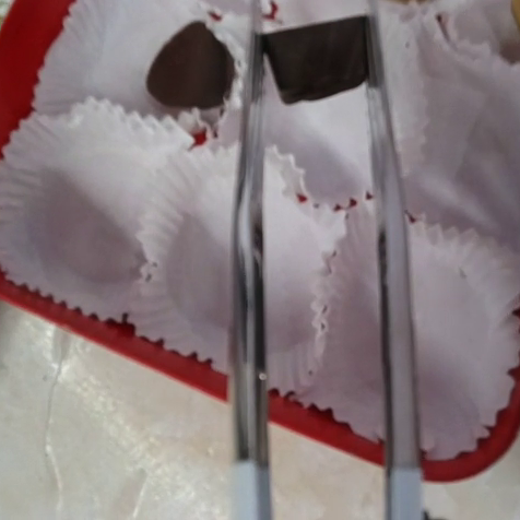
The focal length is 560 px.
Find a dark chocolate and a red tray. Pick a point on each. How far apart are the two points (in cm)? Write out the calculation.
Dark chocolate: pixel (191, 71), depth ≈ 17.9 cm
Red tray: pixel (8, 78), depth ≈ 16.5 cm
Offset in the image plane ≈ 6.0 cm
Depth offset = 17.9 − 16.5 = 1.4 cm
Distance = √(offset in the image plane² + depth offset²) = √(6.0² + 1.4²) = 6.2 cm
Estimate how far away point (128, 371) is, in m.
0.200
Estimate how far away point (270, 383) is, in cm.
17.3
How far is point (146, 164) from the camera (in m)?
0.199
